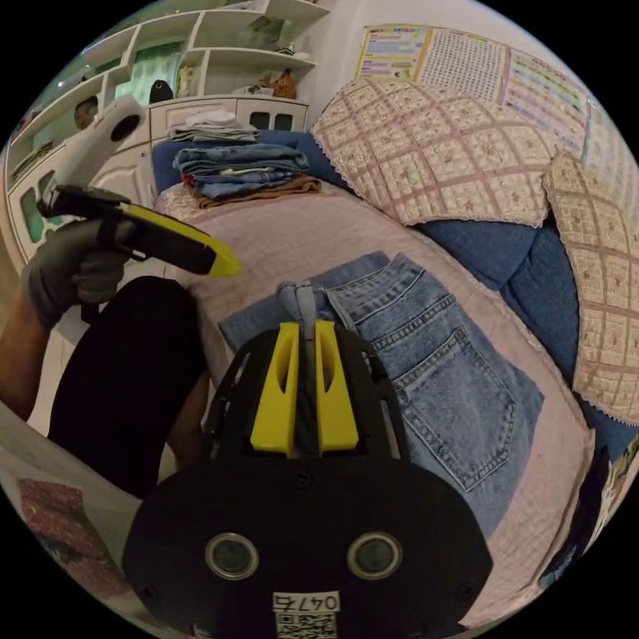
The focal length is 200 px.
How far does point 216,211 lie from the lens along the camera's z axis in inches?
25.25

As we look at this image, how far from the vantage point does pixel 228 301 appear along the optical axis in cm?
37.5

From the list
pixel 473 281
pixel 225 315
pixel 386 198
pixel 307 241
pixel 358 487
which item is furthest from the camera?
pixel 386 198

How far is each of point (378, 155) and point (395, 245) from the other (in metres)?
0.535

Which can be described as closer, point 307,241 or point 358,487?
point 358,487

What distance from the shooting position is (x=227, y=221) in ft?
1.926

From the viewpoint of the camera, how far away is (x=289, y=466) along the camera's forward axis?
4.8cm

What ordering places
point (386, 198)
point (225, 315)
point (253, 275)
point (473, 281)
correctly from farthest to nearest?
point (386, 198), point (473, 281), point (253, 275), point (225, 315)

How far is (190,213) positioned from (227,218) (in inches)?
8.16

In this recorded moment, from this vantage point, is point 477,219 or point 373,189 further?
point 373,189

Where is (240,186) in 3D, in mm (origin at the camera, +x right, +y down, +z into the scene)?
(-327, -559, 703)

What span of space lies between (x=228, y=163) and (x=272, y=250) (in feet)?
1.824

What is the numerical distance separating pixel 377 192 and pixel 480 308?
2.250 feet

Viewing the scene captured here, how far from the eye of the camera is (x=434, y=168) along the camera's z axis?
2.078 ft

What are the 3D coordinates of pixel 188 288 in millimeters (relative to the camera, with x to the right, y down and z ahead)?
(-305, -76, 408)

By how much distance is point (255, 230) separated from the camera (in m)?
0.560

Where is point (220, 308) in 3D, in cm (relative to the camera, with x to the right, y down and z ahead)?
(-19.3, -2.2, 36.4)

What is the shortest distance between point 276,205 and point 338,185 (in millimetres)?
542

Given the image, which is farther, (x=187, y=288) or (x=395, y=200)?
(x=395, y=200)

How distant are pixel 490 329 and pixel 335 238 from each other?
1.845 ft

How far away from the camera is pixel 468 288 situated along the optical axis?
2.001 ft

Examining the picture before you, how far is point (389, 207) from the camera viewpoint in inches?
32.54

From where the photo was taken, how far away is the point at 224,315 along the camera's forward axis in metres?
0.355
